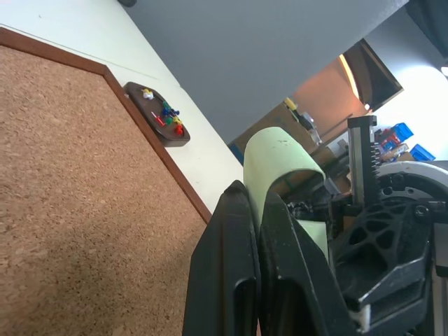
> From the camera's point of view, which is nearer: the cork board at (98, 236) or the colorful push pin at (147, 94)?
The closer one is the cork board.
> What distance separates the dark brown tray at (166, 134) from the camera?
0.322 m, roughly.
